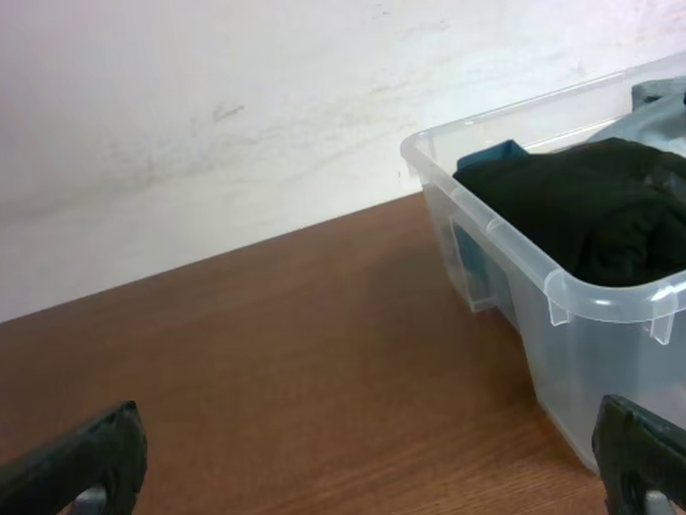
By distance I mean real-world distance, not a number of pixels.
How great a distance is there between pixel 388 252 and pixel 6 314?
0.523m

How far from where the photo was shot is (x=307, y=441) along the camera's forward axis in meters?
0.321

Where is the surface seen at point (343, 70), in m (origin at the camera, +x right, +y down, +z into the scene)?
(0.002, -0.225, 0.561)

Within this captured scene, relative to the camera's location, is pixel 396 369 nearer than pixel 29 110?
Yes

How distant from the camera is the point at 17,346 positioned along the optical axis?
57.1cm

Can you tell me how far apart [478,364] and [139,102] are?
18.72 inches

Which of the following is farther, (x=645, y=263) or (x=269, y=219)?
(x=269, y=219)

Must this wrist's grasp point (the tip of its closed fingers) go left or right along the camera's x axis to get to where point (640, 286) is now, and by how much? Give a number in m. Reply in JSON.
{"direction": "right", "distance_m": 0.105}

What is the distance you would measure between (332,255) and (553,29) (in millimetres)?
399

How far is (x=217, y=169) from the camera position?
0.597 meters

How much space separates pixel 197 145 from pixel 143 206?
0.108m

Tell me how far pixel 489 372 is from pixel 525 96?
42.6cm

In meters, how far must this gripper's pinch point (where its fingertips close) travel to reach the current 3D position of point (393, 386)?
0.256

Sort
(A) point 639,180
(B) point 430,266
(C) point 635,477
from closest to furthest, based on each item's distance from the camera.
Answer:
(C) point 635,477 < (A) point 639,180 < (B) point 430,266

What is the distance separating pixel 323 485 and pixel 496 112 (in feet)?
1.047

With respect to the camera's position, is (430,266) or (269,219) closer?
(430,266)

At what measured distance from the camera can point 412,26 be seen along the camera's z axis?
0.547 meters

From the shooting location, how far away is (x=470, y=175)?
1.130 ft

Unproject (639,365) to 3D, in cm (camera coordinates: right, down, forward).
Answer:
(12.5, 4.6, 18.7)

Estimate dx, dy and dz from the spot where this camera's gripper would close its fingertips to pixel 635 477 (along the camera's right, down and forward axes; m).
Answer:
(0.046, 0.005, -0.017)

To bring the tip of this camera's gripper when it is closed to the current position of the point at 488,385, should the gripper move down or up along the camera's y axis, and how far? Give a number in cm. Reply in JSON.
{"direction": "down", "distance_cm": 5.5}

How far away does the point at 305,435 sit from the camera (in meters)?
0.327

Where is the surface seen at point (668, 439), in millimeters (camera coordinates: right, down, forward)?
(52, 29, 70)

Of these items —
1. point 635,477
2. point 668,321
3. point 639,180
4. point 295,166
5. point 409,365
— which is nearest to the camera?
point 635,477

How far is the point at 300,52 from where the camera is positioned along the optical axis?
0.546 m

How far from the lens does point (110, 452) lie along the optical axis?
0.281ft

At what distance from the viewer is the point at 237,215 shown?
0.625 metres
